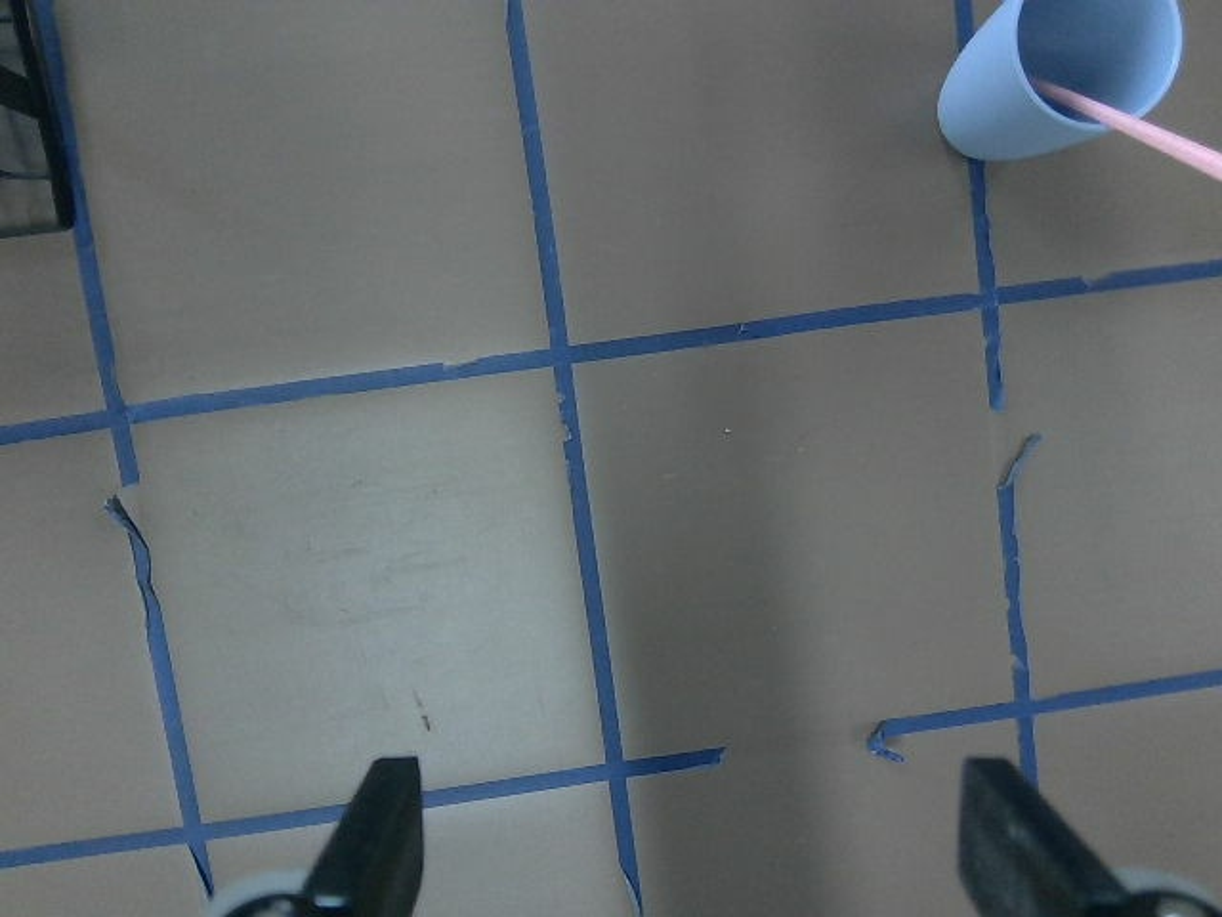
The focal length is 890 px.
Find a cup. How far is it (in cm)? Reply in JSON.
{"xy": [1104, 48], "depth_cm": 43.0}
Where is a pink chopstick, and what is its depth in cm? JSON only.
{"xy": [1194, 153], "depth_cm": 36.6}
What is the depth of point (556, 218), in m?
0.48
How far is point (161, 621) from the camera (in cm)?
49.1
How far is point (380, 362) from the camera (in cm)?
48.5
